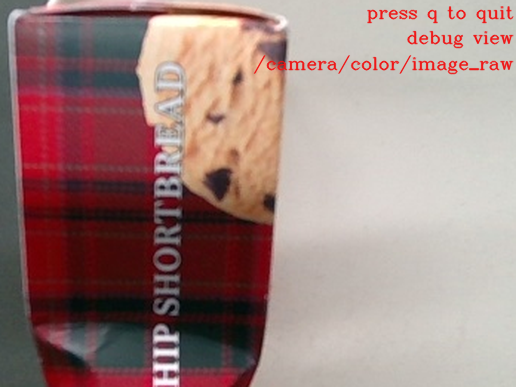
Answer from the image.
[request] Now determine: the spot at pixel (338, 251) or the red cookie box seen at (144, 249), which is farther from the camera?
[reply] The spot at pixel (338, 251).
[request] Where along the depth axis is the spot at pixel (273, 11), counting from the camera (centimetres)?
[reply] Around 19.9 centimeters.
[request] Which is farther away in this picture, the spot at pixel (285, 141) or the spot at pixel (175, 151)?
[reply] The spot at pixel (285, 141).
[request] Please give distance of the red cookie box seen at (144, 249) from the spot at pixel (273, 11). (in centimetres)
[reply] Around 12.9 centimeters.
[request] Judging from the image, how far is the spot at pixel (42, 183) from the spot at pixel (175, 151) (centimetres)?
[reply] Around 2.2 centimeters.
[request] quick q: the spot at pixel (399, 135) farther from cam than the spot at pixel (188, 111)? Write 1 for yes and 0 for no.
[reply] 1
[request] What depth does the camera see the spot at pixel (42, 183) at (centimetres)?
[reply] Around 9.1 centimeters.
